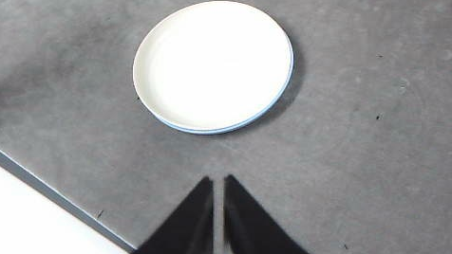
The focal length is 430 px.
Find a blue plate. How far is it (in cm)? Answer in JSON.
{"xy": [285, 78], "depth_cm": 50.3}
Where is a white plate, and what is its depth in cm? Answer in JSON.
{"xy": [211, 64], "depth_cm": 56.0}
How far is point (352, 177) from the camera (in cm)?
44.4
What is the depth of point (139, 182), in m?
0.501
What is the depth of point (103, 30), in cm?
66.7
